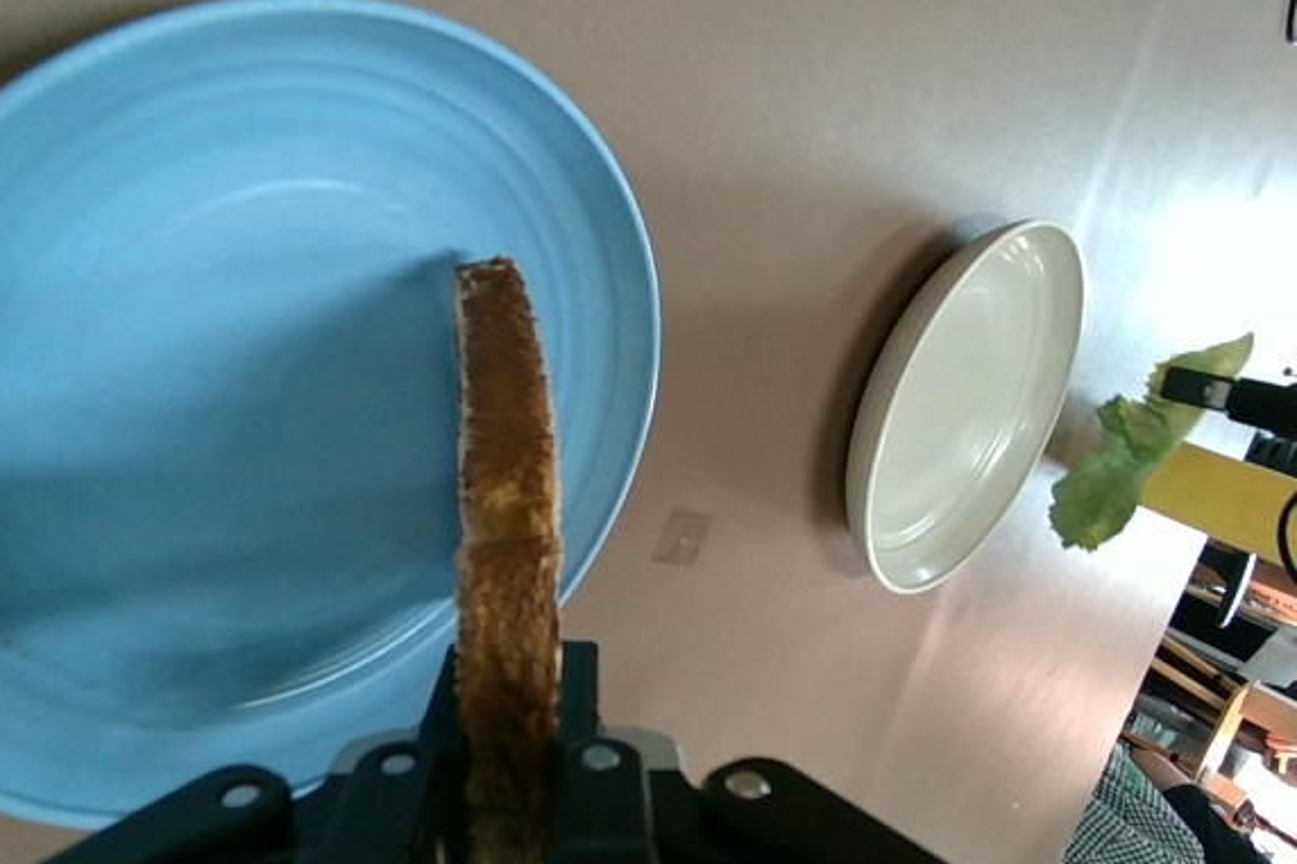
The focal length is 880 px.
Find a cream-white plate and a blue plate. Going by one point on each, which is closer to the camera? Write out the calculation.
Cream-white plate: at (971, 370), depth ≈ 45.5 cm
Blue plate: at (155, 524), depth ≈ 20.2 cm
Comparison: 20.2 < 45.5
Closer to the camera: blue plate
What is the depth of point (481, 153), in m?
0.220
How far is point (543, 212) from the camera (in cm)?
23.9
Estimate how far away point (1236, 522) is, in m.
0.621
